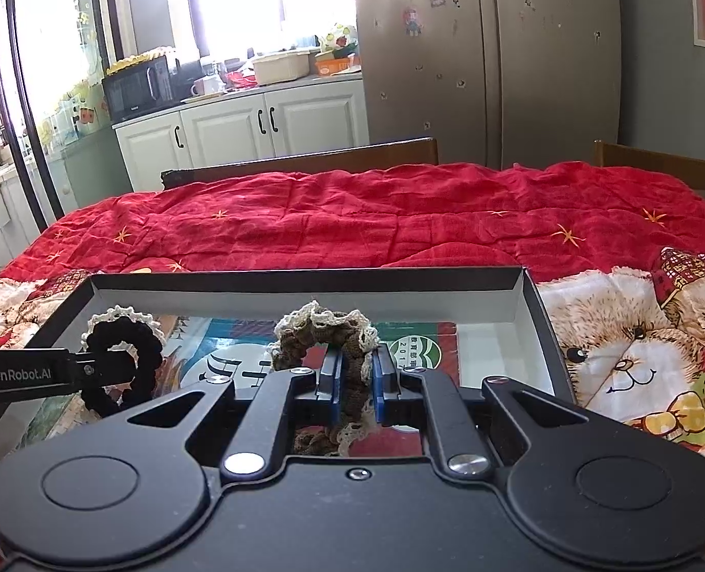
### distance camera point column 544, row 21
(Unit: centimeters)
86.7

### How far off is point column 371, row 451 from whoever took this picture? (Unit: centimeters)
15.8

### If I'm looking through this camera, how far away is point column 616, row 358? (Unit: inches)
7.1

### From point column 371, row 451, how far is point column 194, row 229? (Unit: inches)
12.1

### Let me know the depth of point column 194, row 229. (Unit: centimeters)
37.5

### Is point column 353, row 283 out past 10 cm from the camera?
Yes

